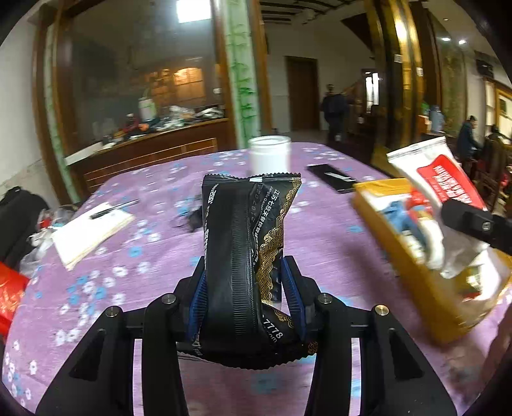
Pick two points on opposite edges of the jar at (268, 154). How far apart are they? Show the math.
Physical size ≈ 9.0 cm
Edges: (248, 156), (290, 153)
Size in the image = sqrt((290 - 248)^2 + (156 - 153)^2) = 42 px
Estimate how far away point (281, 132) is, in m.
4.631
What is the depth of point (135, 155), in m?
1.071
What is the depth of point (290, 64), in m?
3.815
